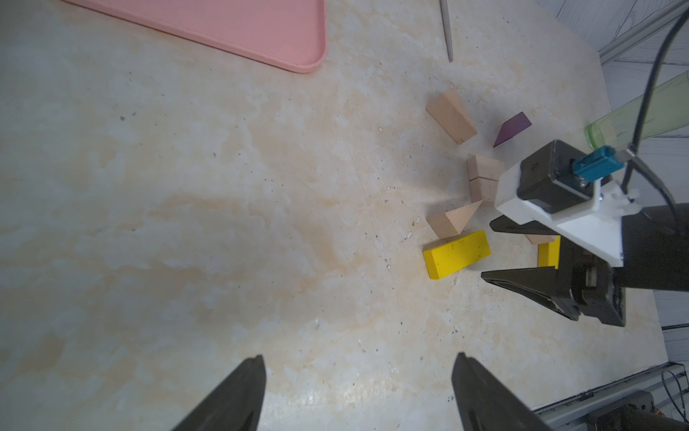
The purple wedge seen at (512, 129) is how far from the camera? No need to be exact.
0.34 m

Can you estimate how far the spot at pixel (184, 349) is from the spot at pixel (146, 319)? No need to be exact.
0.03 m

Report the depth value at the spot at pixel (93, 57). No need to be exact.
0.17 m

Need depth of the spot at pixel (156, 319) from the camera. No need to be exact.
0.16 m

